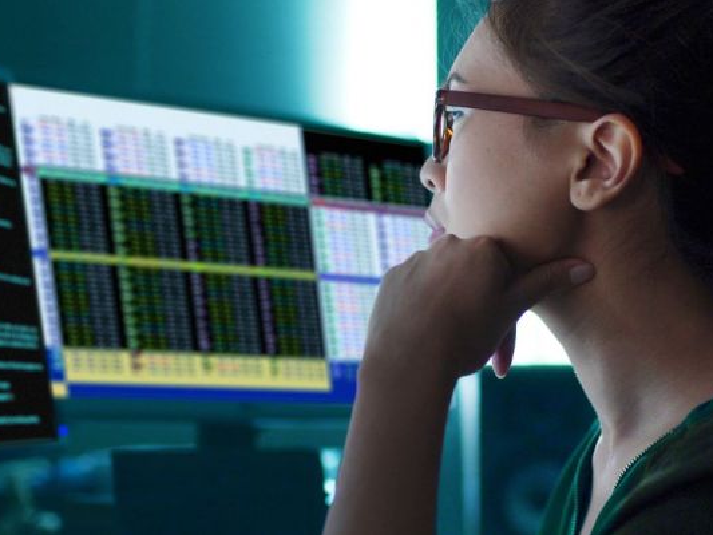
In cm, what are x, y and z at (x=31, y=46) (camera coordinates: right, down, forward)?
(-36, -25, 140)

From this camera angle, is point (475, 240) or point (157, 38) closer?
point (475, 240)

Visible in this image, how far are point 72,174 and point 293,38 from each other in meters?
0.53

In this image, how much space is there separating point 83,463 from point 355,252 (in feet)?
1.32

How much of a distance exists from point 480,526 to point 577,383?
0.24m

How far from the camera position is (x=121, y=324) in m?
1.29

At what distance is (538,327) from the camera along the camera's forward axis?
6.31 ft

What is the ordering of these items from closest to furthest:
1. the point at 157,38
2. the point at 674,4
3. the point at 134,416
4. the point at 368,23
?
the point at 674,4 < the point at 134,416 < the point at 157,38 < the point at 368,23

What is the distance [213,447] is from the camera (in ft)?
4.51

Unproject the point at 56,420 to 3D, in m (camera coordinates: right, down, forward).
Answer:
(-0.29, 0.15, 1.21)

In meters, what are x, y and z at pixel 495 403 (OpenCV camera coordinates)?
(0.19, 0.19, 1.76)

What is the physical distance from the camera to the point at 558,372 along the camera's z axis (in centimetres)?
176

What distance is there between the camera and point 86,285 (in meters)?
1.27

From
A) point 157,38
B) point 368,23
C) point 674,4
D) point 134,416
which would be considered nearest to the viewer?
point 674,4

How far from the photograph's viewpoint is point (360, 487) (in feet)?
2.68

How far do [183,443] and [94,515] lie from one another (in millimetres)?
239

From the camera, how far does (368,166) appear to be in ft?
5.07

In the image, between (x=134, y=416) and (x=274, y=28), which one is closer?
(x=134, y=416)

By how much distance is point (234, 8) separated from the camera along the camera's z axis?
164 centimetres

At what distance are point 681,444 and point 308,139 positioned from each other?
79cm

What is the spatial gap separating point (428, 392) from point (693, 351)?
0.20 metres

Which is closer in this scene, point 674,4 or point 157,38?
point 674,4

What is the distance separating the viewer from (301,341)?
1431 mm
